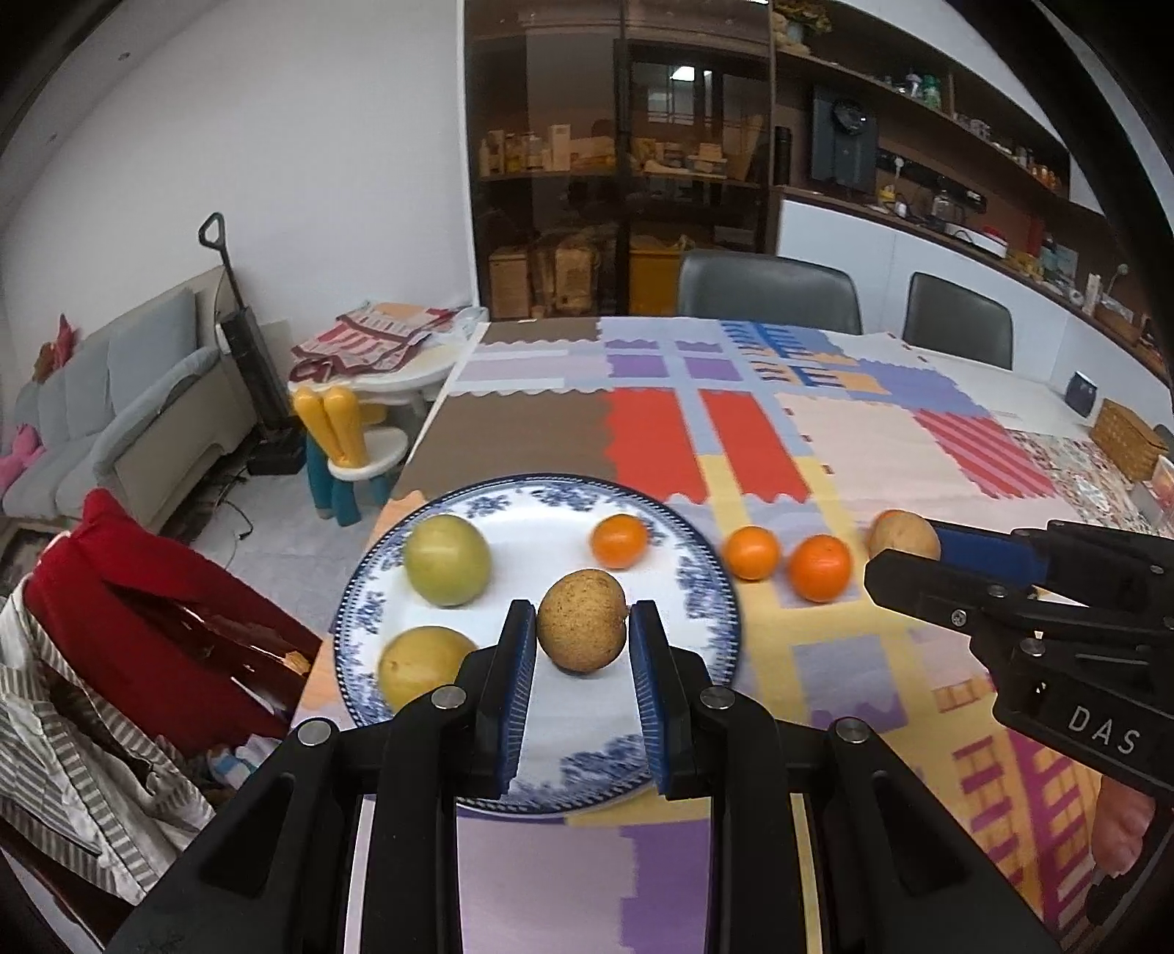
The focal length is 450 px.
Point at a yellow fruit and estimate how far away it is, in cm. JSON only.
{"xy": [423, 665], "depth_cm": 16.3}
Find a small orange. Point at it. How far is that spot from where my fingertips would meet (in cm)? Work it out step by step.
Where the fingertips would meet: pixel (581, 617), depth ≈ 13.1 cm
Small orange: pixel (618, 541), depth ≈ 24.7 cm
Forward = object depth - fingertip depth = 24.7 - 13.1 = 11.6 cm
Right of the fingertips ≈ 2.1 cm
Down from the fingertips ≈ -1.1 cm
Distance = sqrt(forward^2 + right^2 + down^2) = sqrt(11.6^2 + 2.1^2 + (-1.1)^2) = 11.8 cm
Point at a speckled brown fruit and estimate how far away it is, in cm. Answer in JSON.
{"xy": [582, 618], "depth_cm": 11.0}
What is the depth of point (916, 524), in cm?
23.6
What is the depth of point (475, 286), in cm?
115.8
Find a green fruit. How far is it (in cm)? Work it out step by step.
Position in the image: (446, 560)
Edge pixels: (431, 516), (464, 605)
Apparent size = sqrt((464 - 431)^2 + (605 - 516)^2) = 95 px
True size ≈ 5.0 cm
Depth = focal length * true size / apparent size = 450 * 5.0 / 95 = 23.7 cm
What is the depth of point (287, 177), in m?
1.075
